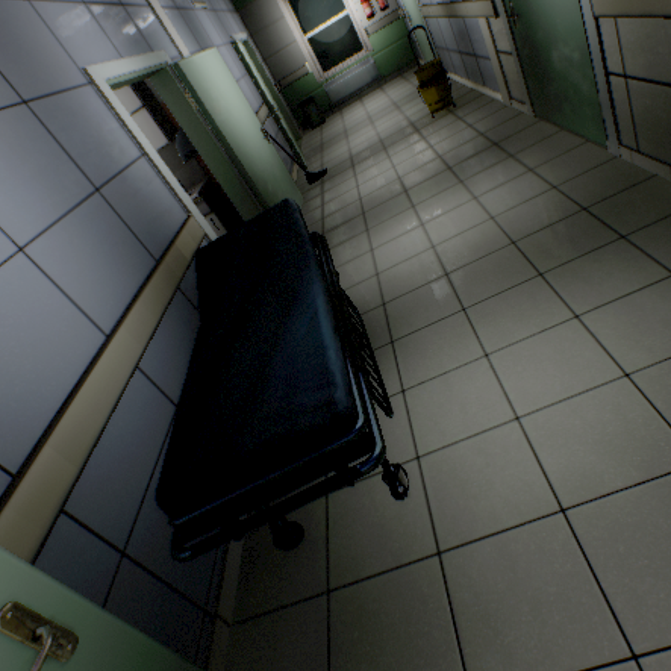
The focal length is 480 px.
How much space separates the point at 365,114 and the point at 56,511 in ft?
30.2

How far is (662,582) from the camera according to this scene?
4.74 ft

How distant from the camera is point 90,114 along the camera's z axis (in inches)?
117

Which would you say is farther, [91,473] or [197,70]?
[197,70]

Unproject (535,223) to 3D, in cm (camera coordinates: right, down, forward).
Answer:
(142, -79, 337)

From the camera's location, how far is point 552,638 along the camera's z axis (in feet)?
4.88

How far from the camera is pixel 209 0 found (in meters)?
7.93

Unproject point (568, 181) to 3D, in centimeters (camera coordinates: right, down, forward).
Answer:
(177, -116, 359)

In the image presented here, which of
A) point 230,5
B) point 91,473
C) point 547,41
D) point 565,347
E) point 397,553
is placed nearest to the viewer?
point 91,473

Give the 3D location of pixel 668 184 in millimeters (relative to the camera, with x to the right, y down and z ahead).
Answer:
(2089, -945, 2950)

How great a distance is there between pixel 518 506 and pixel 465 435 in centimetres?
46

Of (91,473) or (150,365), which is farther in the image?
(150,365)

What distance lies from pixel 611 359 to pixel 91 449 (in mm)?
2216

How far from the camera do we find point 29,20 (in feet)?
9.28

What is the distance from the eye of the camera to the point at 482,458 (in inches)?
83.5

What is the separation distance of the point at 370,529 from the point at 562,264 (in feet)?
6.30

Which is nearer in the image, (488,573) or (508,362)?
(488,573)

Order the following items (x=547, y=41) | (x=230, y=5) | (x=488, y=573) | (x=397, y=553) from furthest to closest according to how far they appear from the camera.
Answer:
(x=230, y=5)
(x=547, y=41)
(x=397, y=553)
(x=488, y=573)

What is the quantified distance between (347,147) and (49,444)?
7244 millimetres

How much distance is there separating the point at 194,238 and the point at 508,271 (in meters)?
2.14

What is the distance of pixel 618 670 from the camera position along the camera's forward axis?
1345mm

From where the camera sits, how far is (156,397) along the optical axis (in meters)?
2.39

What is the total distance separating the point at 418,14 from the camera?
8352 millimetres
